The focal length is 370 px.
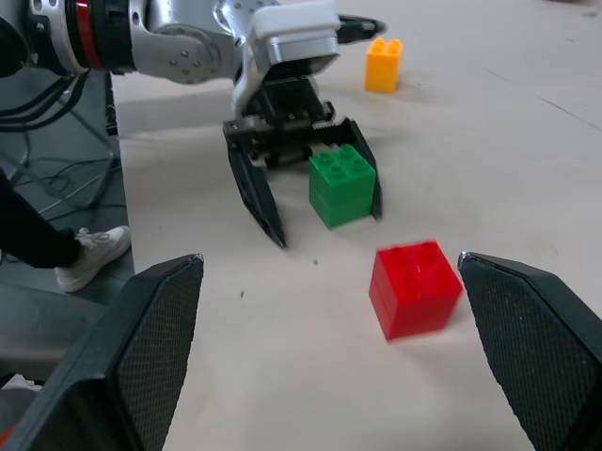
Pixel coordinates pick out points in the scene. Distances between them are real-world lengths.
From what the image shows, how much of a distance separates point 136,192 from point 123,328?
22.1 centimetres

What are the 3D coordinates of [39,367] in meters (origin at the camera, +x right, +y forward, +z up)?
(-0.239, 0.341, -0.133)

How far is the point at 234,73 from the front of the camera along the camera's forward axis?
268mm

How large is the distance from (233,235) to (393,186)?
11.6cm

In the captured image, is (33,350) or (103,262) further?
(103,262)

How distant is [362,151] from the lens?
0.826 feet

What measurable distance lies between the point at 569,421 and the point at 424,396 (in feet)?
0.34

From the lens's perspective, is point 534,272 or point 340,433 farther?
point 340,433

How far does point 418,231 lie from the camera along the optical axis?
0.753ft

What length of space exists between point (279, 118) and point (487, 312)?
6.55 inches

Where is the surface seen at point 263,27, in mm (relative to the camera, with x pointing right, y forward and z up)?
(-16, 182, 97)

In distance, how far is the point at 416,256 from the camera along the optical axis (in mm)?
173

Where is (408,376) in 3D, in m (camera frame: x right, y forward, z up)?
(0.050, 0.165, -0.068)

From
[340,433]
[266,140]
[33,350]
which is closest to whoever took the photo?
[340,433]

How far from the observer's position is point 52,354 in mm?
343

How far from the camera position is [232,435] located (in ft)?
0.49

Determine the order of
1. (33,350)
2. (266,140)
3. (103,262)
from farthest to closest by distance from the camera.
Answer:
(103,262) → (33,350) → (266,140)

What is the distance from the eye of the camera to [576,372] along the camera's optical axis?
61mm

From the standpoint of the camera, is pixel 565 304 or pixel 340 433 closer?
pixel 565 304

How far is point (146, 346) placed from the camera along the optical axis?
2.52 inches

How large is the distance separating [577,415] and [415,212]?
187 mm

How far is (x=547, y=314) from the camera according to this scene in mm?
67

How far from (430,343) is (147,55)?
0.25 m
